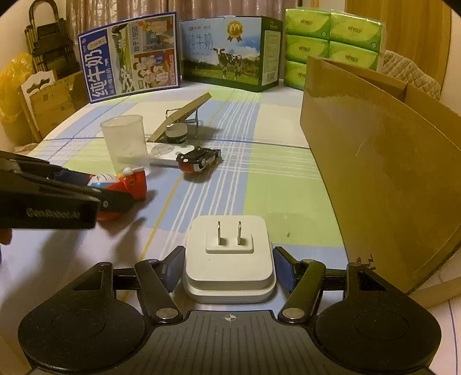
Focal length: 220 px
### Is the white plug adapter located at [229, 261]'s width bigger than 2.9 centimeters?
yes

### Distance of the black toy car located at [192, 161] from the lens, in cm? Leave out the unit.
22.0

